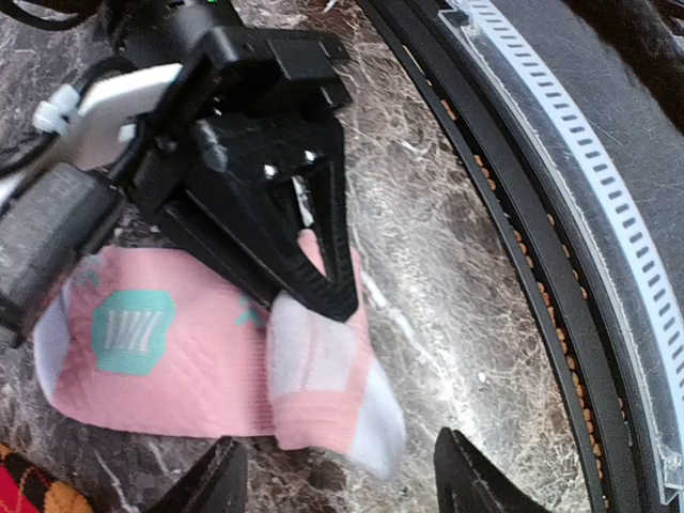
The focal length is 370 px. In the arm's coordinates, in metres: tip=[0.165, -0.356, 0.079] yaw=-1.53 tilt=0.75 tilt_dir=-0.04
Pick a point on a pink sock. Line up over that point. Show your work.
Pink sock: at (151, 346)
Spot straight below the gripper: (339, 445)
Gap right in the picture ≈ -0.084 m
Gap up in the picture ≈ 0.033 m
Picture right, in the arm's axes = (cos(yaw), sin(yaw)) = (cos(-1.53), sin(-1.53)) = (0.041, -0.999)
Picture up, in the arm's axes = (-sin(yaw), cos(yaw)) = (0.999, 0.041)
Move = gap right × picture right + gap up × picture up = -0.084 × (0.041, -0.999) + 0.033 × (0.999, 0.041) = (0.030, 0.085) m
Target = tip + move = (0.165, -0.356) + (0.030, 0.085) = (0.195, -0.271) m
Distance to move = √(0.030² + 0.085²) = 0.090 m
Lined up already (within 0.02 m)? 0.090 ≥ 0.02, so no
